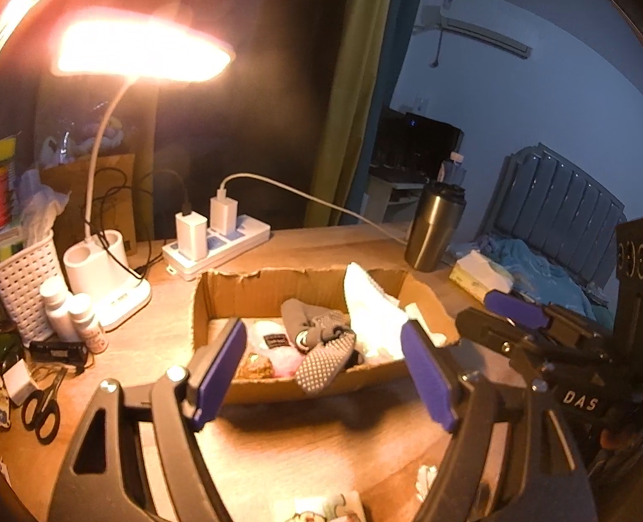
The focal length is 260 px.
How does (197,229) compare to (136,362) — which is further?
(197,229)

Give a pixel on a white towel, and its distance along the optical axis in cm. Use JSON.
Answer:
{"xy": [371, 306], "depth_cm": 27.2}

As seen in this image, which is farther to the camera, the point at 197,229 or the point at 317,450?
the point at 197,229

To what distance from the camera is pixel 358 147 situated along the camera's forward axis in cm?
97.2

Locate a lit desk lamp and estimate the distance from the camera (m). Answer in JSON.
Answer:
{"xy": [110, 276], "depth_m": 0.236}

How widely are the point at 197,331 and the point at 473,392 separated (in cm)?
20.9

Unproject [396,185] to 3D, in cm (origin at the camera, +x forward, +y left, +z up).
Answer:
(120.4, -37.2, 37.6)

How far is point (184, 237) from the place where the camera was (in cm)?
31.1

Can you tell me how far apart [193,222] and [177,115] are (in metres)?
0.42

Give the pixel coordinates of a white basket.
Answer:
(26, 281)

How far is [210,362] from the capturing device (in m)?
0.08

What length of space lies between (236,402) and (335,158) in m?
0.90

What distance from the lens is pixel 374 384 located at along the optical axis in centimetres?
23.7

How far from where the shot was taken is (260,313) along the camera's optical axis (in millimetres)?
291

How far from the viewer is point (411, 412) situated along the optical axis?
0.734 ft

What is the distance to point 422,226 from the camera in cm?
43.9

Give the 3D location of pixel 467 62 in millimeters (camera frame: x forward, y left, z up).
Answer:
(1362, -1200, 1622)

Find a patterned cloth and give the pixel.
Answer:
(324, 515)

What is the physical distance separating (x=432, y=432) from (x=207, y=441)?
8.47 inches

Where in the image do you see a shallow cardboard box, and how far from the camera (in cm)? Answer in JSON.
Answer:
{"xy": [223, 297], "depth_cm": 26.6}

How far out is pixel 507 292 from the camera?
367mm

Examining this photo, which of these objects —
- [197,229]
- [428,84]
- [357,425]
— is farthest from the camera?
[428,84]
